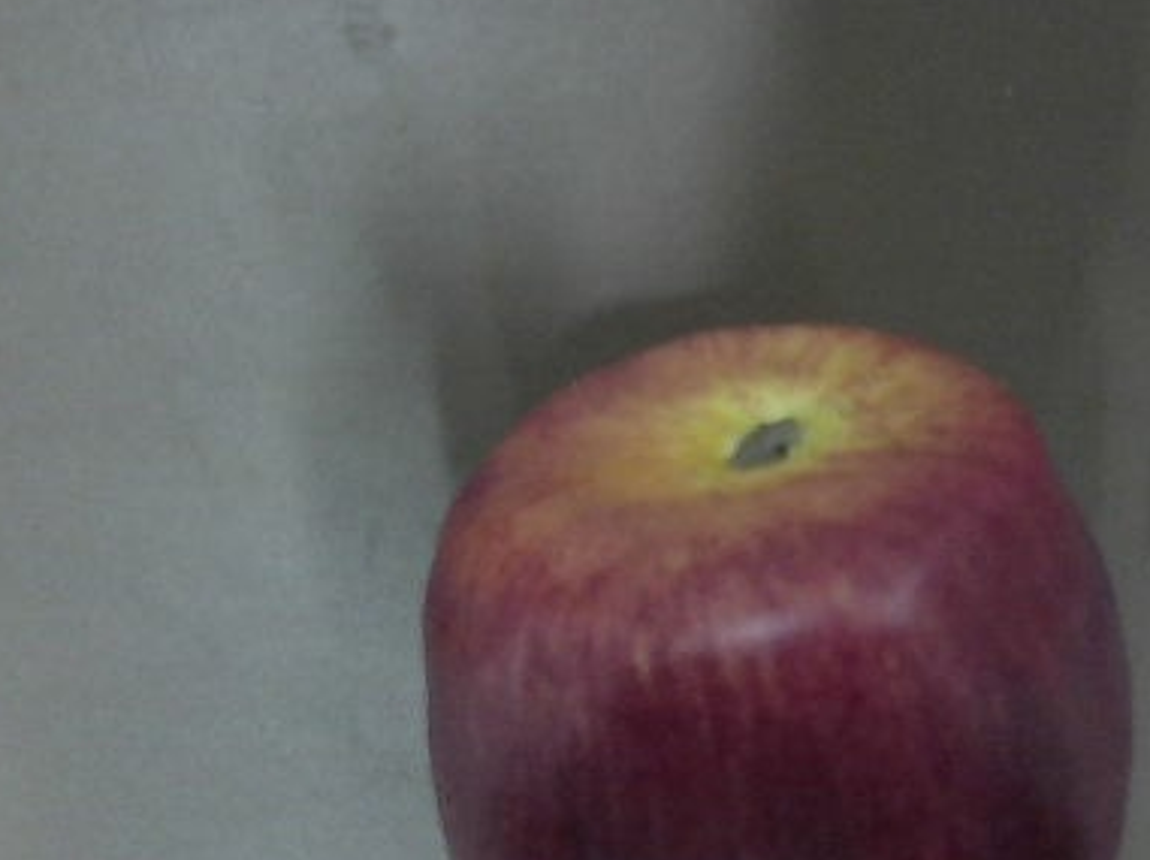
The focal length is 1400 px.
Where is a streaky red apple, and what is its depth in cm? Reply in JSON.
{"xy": [780, 704], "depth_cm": 11.9}
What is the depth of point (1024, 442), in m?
0.143
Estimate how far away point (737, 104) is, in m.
0.170
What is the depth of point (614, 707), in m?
0.122
